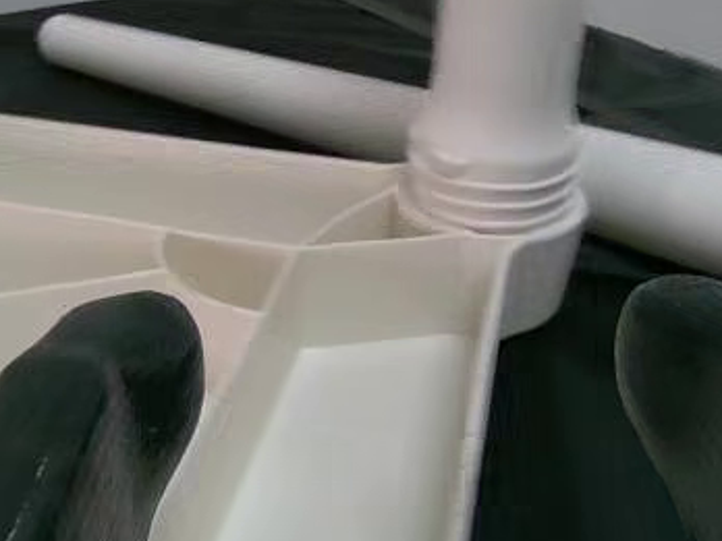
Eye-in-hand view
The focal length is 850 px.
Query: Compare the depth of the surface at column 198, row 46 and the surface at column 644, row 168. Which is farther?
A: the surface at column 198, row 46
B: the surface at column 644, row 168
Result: A
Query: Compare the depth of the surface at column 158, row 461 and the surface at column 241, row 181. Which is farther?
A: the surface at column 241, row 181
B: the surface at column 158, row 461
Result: A
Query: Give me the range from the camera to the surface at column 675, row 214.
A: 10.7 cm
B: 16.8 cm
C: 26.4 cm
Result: C
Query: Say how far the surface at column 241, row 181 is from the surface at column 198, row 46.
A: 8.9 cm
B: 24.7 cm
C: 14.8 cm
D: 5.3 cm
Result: C
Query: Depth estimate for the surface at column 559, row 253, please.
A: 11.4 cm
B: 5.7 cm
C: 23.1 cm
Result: C
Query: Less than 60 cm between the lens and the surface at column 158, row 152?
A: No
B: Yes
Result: B
